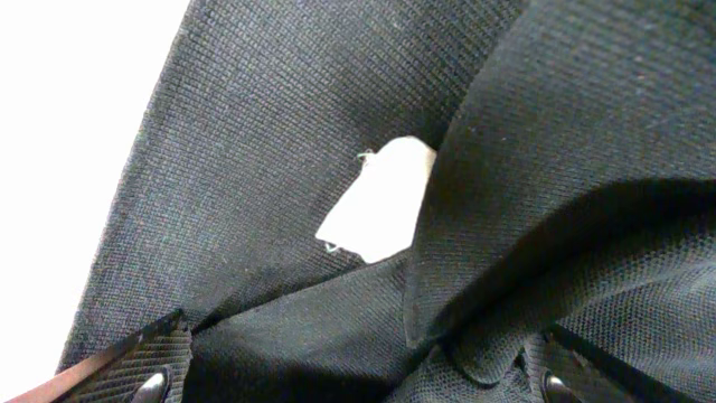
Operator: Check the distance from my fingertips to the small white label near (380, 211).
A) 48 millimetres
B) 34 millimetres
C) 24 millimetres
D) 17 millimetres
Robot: B)
